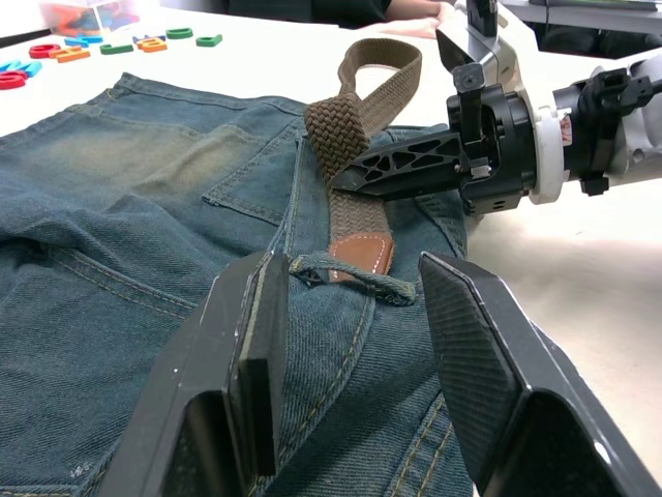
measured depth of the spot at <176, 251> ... 9.2 in.
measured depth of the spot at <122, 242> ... 9.3 in.
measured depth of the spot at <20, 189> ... 11.9 in.
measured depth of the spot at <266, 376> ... 2.4 in.
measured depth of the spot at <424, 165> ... 9.2 in.
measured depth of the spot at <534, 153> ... 8.1 in.
